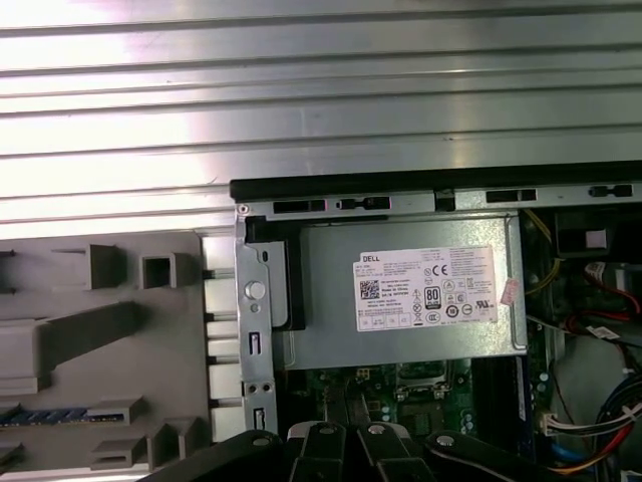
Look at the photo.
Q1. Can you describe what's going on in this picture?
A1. An opened Dell desktop computer lies on a ridged metal surface, showing its power supply, green circuit board and bundles of coloured wires. To its left is a grey moulded piece with raised slots and blocks. The dark fingers of a gripper reach in from the bottom edge.

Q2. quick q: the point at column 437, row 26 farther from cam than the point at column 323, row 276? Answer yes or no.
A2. yes

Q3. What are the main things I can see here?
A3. Open computer case, labelled power supply, green circuit board, coloured wires, grey moulded piece, ridged metal surface, black gripper fingers.

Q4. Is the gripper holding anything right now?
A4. No, nothing that can be seen.

